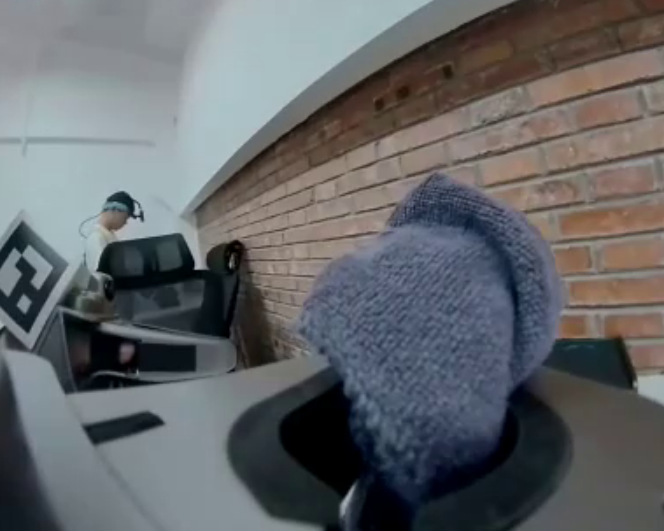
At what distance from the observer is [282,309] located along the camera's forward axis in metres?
1.177

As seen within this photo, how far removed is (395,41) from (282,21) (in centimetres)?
49.1

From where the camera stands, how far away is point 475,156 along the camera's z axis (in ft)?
1.345

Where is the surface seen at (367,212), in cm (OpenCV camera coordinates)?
(8.7, -13.4, 67.0)

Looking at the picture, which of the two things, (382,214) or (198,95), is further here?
(198,95)

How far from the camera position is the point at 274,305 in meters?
1.243

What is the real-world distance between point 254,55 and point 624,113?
1096 mm

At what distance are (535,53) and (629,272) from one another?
0.409m

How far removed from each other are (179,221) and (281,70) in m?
2.191

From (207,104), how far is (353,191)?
122.4 cm

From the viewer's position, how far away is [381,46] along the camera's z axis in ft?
1.332

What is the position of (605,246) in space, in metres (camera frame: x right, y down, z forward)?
(0.408, -0.009, 0.267)

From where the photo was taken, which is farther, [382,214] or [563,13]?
[382,214]

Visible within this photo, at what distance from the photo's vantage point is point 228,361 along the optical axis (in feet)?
0.695

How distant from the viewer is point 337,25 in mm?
452

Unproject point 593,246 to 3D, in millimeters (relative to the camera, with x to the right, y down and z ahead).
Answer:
(396, -11, 283)

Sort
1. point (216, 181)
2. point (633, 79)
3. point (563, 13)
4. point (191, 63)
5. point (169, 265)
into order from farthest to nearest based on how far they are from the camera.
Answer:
1. point (191, 63)
2. point (216, 181)
3. point (169, 265)
4. point (563, 13)
5. point (633, 79)

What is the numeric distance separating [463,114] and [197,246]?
8.532ft

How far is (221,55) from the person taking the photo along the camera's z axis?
113.0 centimetres

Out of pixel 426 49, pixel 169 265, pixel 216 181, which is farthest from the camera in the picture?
pixel 216 181

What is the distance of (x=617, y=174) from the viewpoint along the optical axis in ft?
0.744

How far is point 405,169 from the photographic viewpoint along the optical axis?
0.546 meters

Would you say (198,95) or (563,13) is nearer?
(563,13)
